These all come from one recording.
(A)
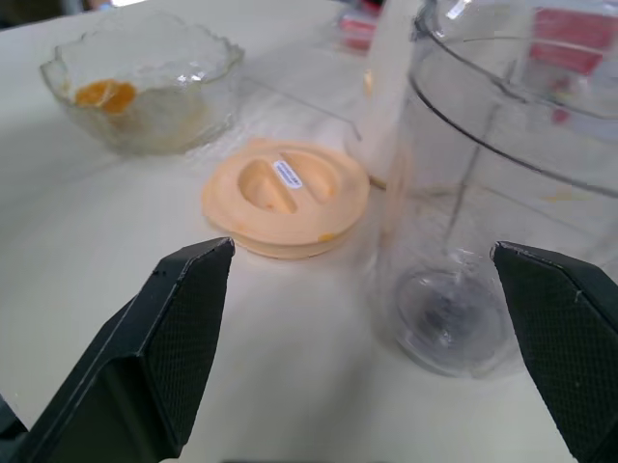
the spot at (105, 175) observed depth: 34.5 centimeters.
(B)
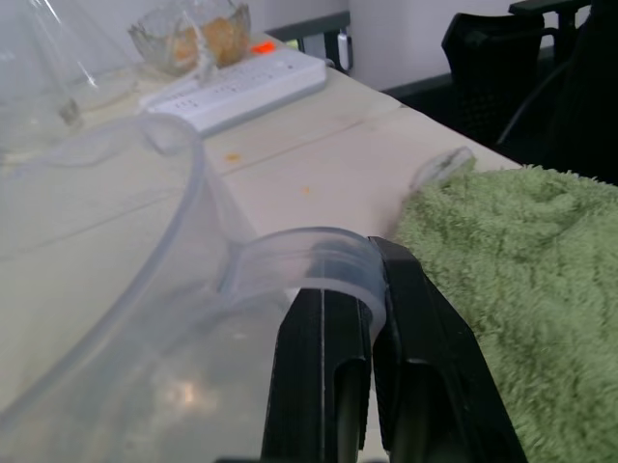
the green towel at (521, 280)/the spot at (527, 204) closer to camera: The green towel at (521, 280).
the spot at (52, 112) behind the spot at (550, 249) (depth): 25.6 centimeters.
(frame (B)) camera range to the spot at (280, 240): 8.0 centimeters.
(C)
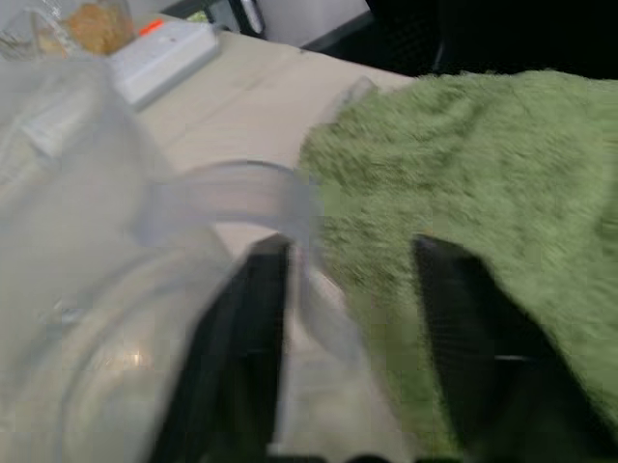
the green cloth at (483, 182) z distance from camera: 13.3 centimeters.
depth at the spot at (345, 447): 11.4 centimeters.
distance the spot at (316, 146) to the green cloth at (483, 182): 7.2 centimeters.
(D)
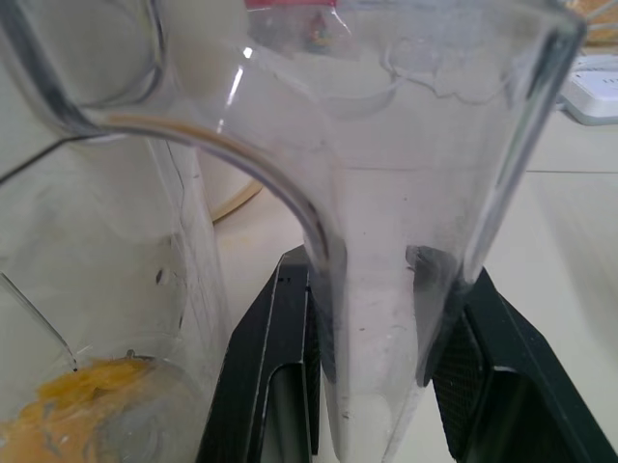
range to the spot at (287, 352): 6.1 centimeters.
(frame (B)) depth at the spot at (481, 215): 18.1 centimeters.
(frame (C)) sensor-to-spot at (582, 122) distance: 12.8 centimeters.
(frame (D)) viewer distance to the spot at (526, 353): 6.2 centimeters.
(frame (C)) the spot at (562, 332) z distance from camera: 10.3 centimeters.
